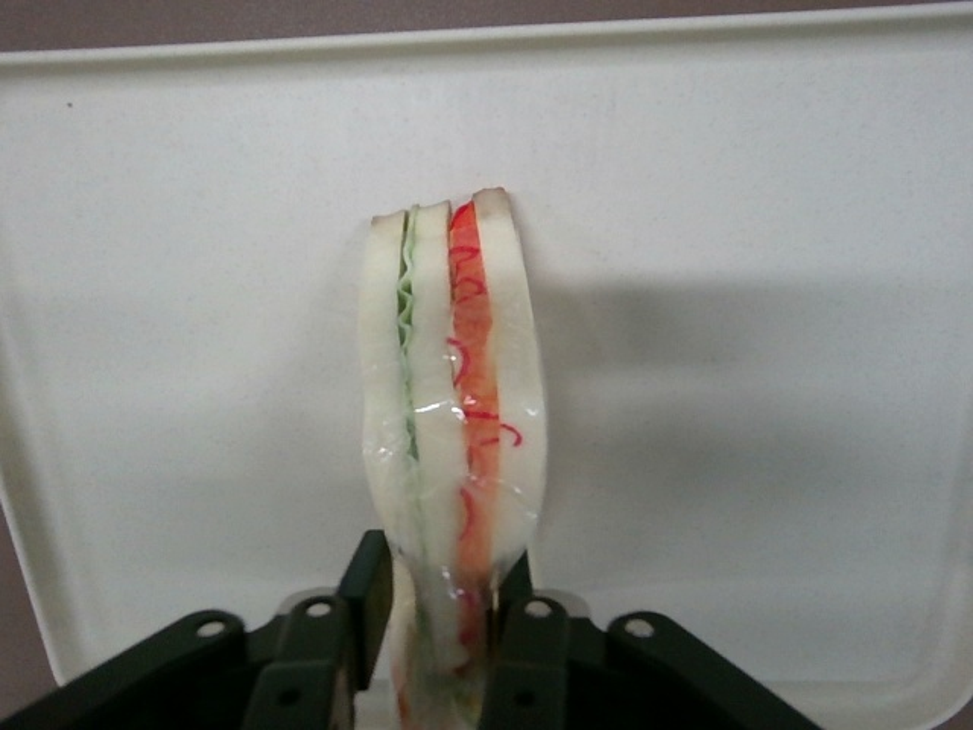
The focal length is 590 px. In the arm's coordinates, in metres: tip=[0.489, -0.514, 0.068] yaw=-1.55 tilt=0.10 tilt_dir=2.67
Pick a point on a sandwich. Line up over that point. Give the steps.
Sandwich: at (453, 441)
Going straight down, the gripper lands at: (446, 561)
Offset right in the image ≈ 0.004 m
Offset up in the image ≈ 0.041 m
Image right, in the arm's axes = (cos(yaw), sin(yaw)) = (cos(-1.55), sin(-1.55)) = (0.021, -1.000)
Image up, in the arm's axes = (-sin(yaw), cos(yaw)) = (1.000, 0.021)
Move = offset right × image right + offset up × image up = 0.004 × (0.021, -1.000) + 0.041 × (1.000, 0.021) = (0.041, -0.003) m
New position = tip + move = (0.489, -0.514) + (0.041, -0.003) = (0.530, -0.517) m
Distance to move = √(0.041² + (-0.003)²) = 0.041 m
Lined up before moving (within 0.02 m)? 0.041 ≥ 0.02, so no
